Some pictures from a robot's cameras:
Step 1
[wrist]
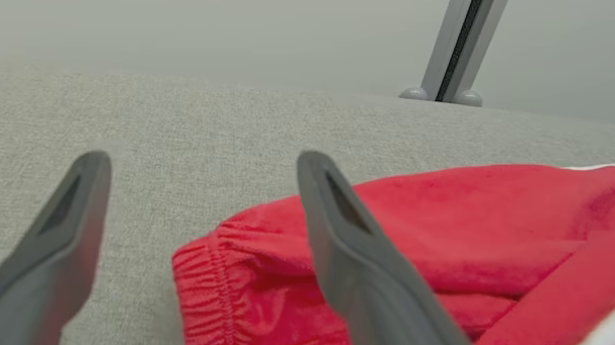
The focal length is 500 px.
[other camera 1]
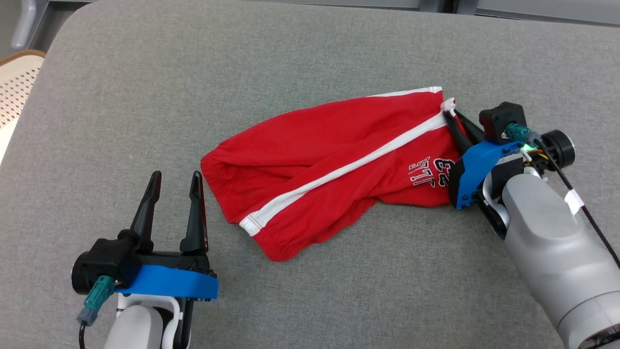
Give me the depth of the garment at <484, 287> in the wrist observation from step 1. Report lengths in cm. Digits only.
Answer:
25.4
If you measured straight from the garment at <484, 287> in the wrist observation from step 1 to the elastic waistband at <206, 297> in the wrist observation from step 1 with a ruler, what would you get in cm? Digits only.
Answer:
13.5
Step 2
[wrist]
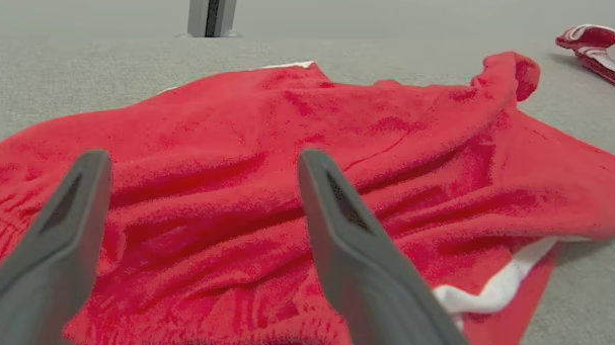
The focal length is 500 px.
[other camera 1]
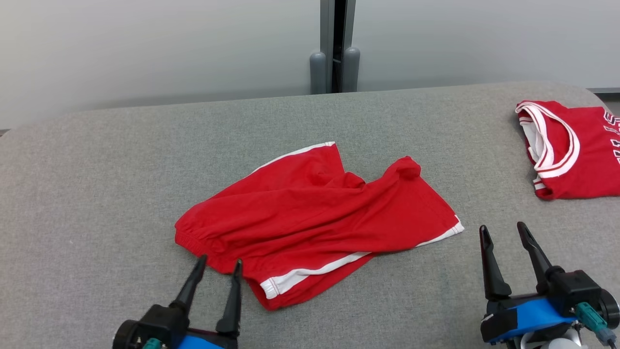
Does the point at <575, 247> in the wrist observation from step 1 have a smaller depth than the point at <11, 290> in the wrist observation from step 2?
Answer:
no
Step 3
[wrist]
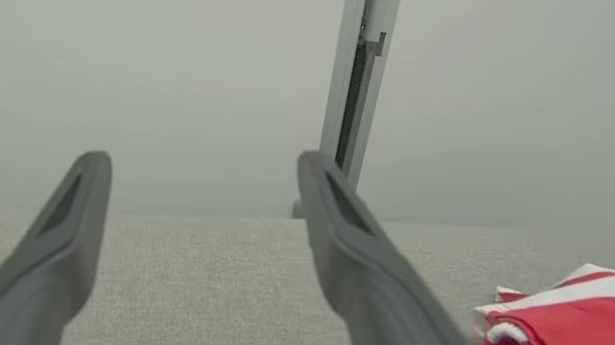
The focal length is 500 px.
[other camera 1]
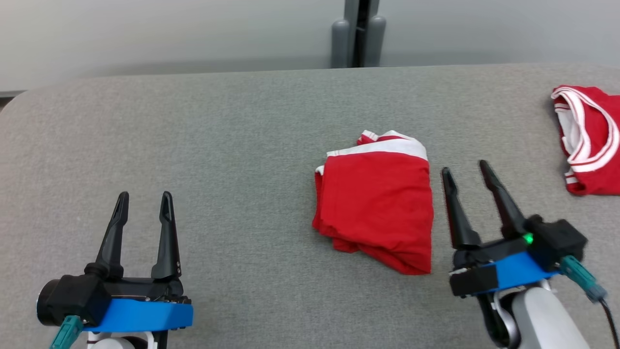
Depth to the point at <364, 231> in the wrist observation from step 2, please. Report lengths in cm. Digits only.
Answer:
8.5
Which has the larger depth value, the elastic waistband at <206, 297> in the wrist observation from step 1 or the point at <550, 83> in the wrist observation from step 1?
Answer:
point at <550, 83> in the wrist observation from step 1
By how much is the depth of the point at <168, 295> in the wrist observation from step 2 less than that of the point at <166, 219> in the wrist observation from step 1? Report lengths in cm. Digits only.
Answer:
6.0
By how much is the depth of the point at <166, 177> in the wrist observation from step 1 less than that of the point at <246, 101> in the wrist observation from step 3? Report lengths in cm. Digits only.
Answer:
44.5
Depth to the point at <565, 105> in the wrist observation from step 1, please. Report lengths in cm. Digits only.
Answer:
80.3
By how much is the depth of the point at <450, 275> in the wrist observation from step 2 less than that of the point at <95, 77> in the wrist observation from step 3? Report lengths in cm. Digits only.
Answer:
44.5
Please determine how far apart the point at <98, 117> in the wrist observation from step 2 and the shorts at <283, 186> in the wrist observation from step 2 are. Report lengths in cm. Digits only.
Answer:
8.7
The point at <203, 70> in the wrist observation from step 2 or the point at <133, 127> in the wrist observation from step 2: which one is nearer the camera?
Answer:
point at <133, 127> in the wrist observation from step 2
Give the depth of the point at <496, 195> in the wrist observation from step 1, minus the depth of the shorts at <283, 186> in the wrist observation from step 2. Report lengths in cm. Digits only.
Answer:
9.3
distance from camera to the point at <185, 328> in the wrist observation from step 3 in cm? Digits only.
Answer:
31.1
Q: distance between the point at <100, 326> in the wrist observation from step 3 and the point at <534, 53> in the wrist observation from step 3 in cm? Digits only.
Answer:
73.8
